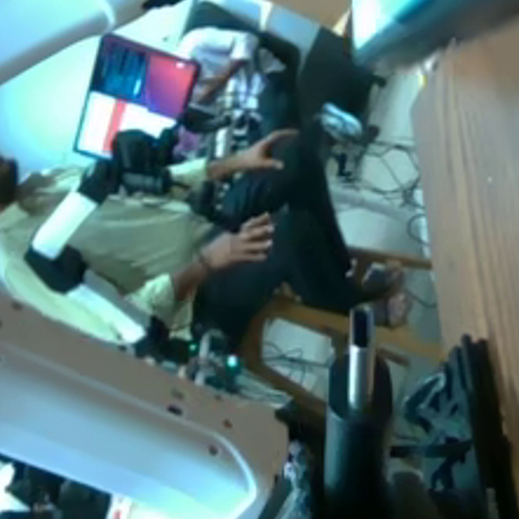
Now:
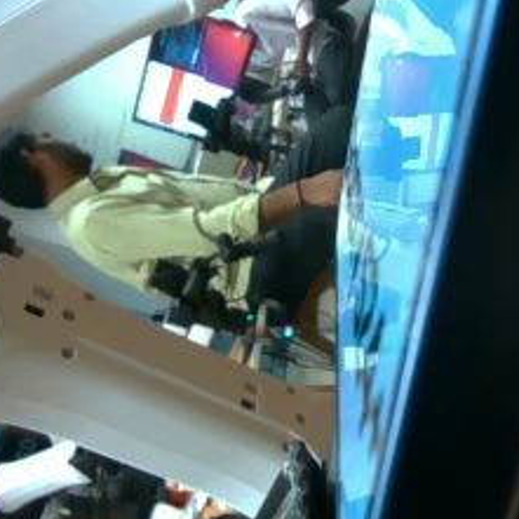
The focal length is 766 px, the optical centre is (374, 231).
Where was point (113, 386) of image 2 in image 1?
[40, 395]
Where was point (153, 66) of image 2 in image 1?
[95, 97]
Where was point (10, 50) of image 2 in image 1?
out of view
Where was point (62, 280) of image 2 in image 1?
out of view
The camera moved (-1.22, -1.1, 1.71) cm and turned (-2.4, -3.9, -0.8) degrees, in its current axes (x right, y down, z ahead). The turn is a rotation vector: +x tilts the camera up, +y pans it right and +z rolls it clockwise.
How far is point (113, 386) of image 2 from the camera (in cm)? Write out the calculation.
Match in image 1: (40, 395)
Lens distortion: small
Corrected for the turn = (40, 395) rotated by (2.4, 3.9, 0.8) degrees = (101, 354)
Shift in y = 354 − 386 = -32 px
Pixels from centre = 354 − 231 = 123 px
Depth = (focal length × move down − pixels from centre × move ahead) / shift = (766 × (-1.1) − 123 × 1.71) / (-32) = (-842.6 − 210.33) / (-32) = -1052.93 / (-32) = 32.9 cm
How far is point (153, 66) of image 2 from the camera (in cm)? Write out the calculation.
Match in image 1: (95, 97)
Lens distortion: small
Corrected for the turn = (95, 97) rotated by (2.4, 3.9, 0.8) degrees = (153, 64)
Shift in y = 64 − 66 = -2 px, too small to triangulate
Depth by eye ≈ 350.4 cm
